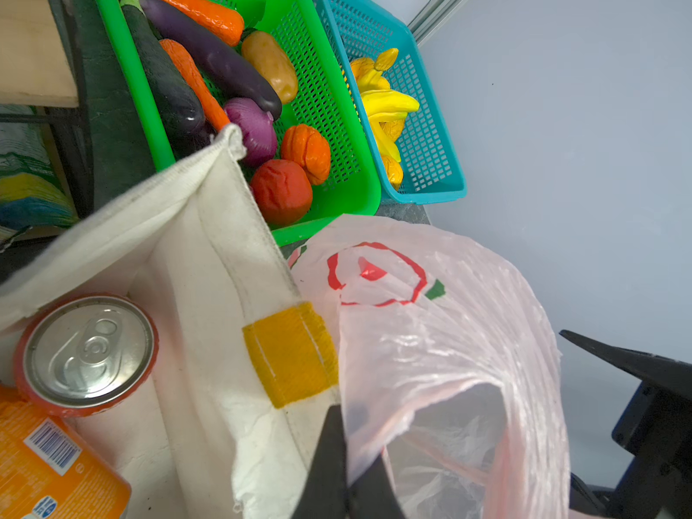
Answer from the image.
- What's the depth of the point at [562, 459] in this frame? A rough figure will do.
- ~137mm
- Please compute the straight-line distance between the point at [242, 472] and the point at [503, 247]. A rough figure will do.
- ~641mm
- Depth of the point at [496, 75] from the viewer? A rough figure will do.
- ~575mm
